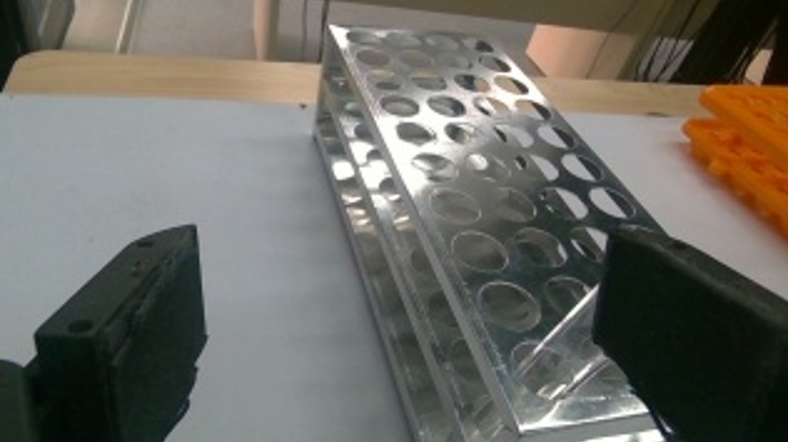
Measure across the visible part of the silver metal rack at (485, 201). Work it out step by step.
True span ≈ 11.7 cm
Edge pixels: (370, 295), (645, 212)
Span in the image = √((645 − 370)² + (295 − 212)²) = 287 px
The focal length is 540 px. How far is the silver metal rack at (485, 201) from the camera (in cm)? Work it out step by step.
Depth = focal length × true span / span in the image = 540 × 11.7 / 287 = 22.0 cm
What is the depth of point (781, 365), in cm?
6.6
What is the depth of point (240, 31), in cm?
200.9
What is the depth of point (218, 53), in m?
1.851
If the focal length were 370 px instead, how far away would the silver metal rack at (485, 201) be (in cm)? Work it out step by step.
Depth = focal length × true span / span in the image = 370 × 11.7 / 287 = 15.1 cm
